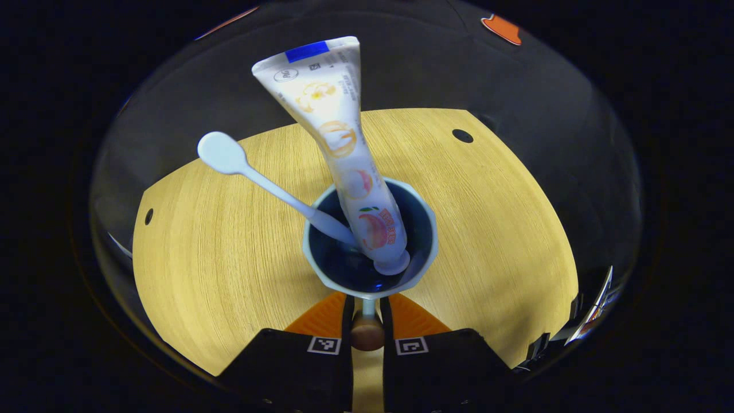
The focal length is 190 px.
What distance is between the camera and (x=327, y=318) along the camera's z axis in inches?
3.41

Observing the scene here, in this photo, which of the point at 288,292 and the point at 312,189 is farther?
the point at 312,189

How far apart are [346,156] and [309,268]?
178 millimetres

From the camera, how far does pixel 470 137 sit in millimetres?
323

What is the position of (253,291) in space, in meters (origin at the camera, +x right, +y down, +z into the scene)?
(-0.144, 0.117, 0.180)

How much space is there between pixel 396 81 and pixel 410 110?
87 millimetres

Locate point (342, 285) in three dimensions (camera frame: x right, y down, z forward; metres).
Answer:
(-0.013, 0.047, 0.091)

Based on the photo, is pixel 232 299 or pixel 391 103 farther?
pixel 391 103

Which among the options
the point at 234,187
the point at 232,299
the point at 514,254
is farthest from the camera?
the point at 234,187

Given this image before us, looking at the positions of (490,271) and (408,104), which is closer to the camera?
(490,271)

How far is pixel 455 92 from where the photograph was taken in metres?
0.331

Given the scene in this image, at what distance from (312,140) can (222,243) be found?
0.248 meters

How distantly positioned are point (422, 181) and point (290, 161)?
21.5cm

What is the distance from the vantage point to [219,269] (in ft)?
0.612

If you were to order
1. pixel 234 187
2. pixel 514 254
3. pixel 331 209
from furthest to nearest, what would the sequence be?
pixel 234 187
pixel 514 254
pixel 331 209

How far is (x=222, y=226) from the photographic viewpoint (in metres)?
0.217

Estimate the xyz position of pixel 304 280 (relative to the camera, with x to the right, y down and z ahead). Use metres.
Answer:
(-0.074, 0.094, 0.193)

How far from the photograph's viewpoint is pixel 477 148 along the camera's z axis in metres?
0.307

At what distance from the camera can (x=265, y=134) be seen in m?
0.310

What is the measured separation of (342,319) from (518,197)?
35.5 cm

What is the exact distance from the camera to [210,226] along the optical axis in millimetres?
215

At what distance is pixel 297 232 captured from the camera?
8.71 inches

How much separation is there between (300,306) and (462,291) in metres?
0.198
